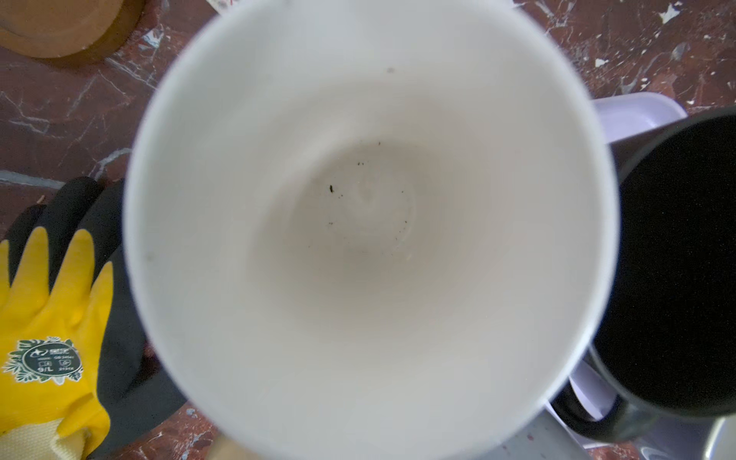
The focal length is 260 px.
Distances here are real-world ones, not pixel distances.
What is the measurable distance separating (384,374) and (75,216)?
8.08 inches

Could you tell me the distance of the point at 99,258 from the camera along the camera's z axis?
0.153 meters

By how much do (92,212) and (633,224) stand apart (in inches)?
11.67

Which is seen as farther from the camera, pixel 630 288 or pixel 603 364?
pixel 630 288

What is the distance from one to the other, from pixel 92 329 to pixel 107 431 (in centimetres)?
7.8

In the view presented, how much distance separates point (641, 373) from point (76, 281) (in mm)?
281

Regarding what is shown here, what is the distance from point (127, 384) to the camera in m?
0.172

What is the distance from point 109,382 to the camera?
165 mm

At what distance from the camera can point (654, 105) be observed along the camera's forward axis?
162 millimetres

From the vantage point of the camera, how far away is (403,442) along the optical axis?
53 millimetres

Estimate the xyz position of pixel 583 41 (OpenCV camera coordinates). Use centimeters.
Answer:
(14.0, -11.4, 16.7)

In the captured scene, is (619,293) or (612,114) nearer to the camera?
(619,293)

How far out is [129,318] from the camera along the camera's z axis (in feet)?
0.529

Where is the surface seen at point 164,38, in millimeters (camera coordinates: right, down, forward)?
(-128, -113, 164)

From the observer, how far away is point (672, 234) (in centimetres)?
11.6

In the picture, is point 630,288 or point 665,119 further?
point 665,119

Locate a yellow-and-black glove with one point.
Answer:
(47, 303)

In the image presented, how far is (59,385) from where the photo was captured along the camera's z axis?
0.578 ft
